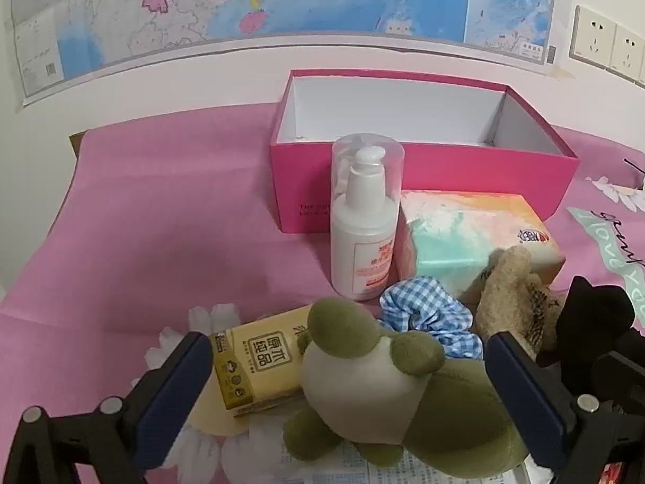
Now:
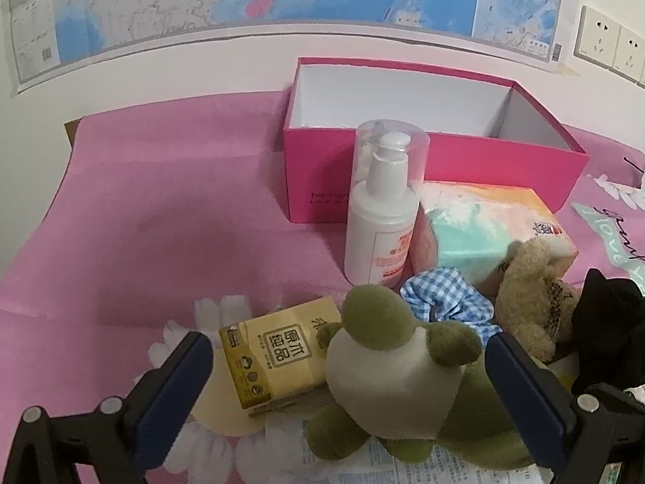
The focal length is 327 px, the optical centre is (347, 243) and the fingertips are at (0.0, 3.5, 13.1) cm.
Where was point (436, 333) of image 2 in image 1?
[398, 343]
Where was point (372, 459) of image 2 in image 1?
[345, 461]
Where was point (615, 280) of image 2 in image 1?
[602, 287]
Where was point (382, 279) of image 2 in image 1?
[365, 287]
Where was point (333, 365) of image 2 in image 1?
[306, 371]
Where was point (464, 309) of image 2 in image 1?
[441, 318]
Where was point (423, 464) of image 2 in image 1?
[395, 469]
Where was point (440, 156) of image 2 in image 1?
[425, 166]
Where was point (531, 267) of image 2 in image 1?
[510, 276]
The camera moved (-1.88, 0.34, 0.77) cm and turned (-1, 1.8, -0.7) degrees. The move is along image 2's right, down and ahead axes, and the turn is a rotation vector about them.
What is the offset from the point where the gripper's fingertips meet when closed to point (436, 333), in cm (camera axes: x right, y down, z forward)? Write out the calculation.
Same point in image 1: (398, 343)
Lens distortion: small
Without the rotation = (398, 343) rotated by (1, -1.8, 0.7) degrees = (386, 337)
Parallax in x = 386 - 436 = -50 px
Pixels from centre = 386 - 347 = 39 px
Depth = (focal length * move right - pixels from centre * move ahead) / parallax = (327 * (-1.88) - 39 * 0.77) / (-50) = (-614.76 - 30.03) / (-50) = -644.79 / (-50) = 12.9 cm
Right of the camera ≈ 3.7 cm
Down from the camera ≈ 3.7 cm
From the fingertips = (right, down, depth) - fingertips = (3.7, 3.7, 12.9) - (0.0, 3.5, 13.1) = (3.7, 0.2, -0.2) cm
Between the fingers? maybe
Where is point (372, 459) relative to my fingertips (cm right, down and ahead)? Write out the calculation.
Same point in image 1: (345, 461)
Lens distortion: too large to triangulate
Depth by eye ≈ 13.6 cm
Right of the camera ≈ 1.3 cm
Down from the camera ≈ 10.7 cm
From the fingertips = (right, down, depth) - fingertips = (1.3, 10.7, 13.6) - (0.0, 3.5, 13.1) = (1.3, 7.2, 0.5) cm
Between the fingers? no
